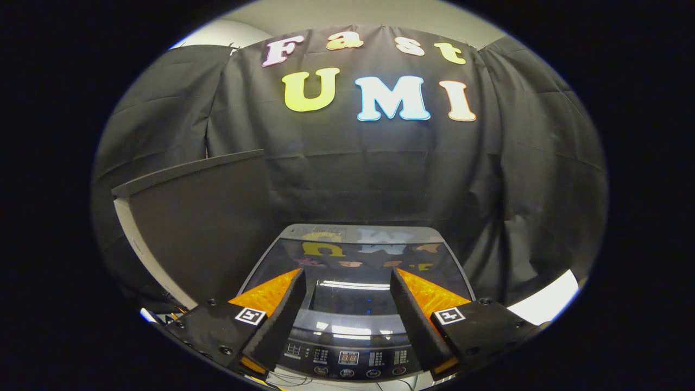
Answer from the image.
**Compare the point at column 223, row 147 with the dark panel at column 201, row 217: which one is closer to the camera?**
I'd say the dark panel at column 201, row 217.

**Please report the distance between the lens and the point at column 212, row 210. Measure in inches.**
I'd say 8.1 inches.

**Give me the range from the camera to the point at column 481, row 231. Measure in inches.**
It's about 32.3 inches away.

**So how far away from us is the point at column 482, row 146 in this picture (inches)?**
27.3 inches, roughly.

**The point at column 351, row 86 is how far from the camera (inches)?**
Its depth is about 28.3 inches.

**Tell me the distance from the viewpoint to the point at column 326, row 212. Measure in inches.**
Depth: 36.5 inches.

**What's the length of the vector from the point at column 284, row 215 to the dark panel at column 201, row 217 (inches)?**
Close to 30.3 inches.

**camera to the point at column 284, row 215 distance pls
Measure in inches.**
36.7 inches or so.

